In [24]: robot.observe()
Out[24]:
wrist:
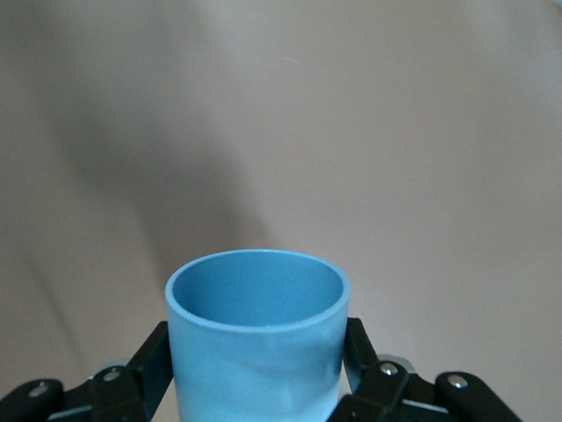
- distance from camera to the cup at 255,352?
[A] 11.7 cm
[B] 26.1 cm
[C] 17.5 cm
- [A]
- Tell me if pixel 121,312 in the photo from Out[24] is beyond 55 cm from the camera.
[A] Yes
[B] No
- [B]
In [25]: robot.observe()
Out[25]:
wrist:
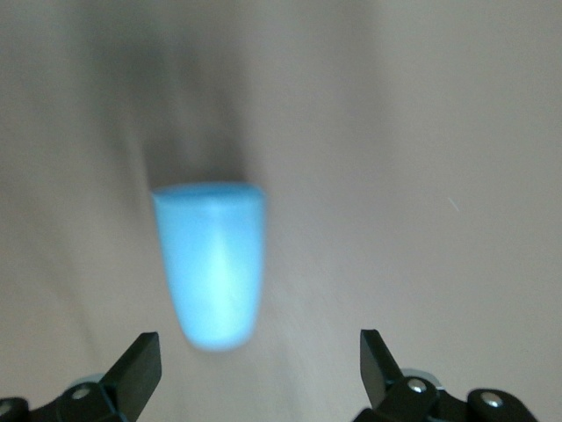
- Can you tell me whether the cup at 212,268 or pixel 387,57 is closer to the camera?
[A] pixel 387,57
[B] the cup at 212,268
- [B]
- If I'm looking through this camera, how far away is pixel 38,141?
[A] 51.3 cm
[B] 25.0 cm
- [B]
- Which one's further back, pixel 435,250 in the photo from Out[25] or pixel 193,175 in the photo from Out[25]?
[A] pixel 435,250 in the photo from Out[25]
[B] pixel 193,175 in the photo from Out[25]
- [A]
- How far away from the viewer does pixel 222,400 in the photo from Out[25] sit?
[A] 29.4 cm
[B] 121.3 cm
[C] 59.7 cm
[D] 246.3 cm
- [A]
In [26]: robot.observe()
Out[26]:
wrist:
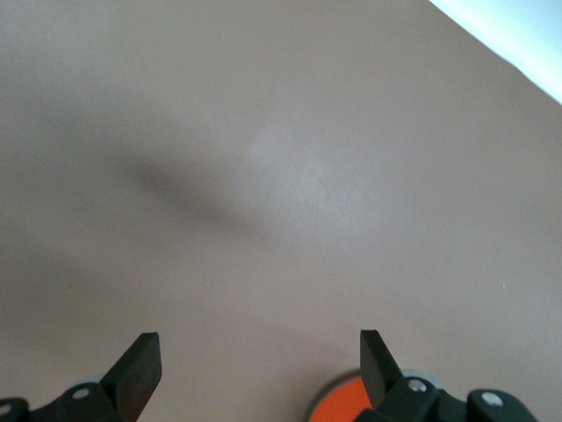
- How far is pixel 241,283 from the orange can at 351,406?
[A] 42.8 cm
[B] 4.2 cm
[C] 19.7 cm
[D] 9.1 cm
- [C]
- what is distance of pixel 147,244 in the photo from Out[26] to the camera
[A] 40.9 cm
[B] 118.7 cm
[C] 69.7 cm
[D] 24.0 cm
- [A]
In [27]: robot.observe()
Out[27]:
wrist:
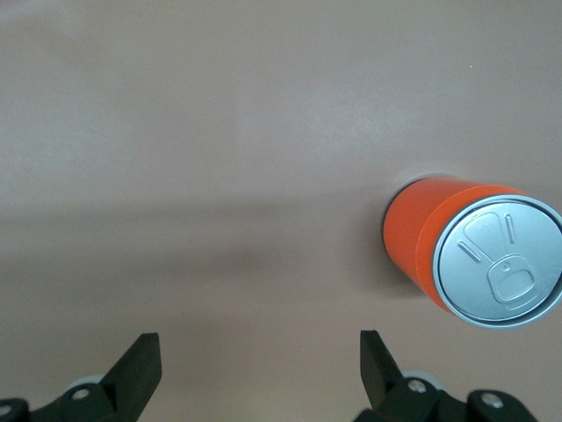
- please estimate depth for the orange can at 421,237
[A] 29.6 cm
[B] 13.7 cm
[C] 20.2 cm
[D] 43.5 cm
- [D]
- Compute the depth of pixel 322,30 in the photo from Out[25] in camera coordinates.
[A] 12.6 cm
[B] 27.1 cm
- [B]
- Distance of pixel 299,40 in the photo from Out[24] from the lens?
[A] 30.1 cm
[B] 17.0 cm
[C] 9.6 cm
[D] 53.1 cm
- [A]
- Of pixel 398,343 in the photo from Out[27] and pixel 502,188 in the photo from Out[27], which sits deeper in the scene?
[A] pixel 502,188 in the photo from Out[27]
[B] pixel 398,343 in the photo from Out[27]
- [B]
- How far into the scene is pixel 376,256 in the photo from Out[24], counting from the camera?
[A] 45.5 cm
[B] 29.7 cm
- [B]
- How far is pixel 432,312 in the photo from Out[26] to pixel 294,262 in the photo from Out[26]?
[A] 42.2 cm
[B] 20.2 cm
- [B]
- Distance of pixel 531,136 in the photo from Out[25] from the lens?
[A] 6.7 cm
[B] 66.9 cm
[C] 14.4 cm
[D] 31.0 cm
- [D]
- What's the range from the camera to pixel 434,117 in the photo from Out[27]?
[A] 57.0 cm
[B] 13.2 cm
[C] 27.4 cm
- [A]
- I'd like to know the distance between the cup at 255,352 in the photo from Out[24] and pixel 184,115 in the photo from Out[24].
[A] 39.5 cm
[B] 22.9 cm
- [B]
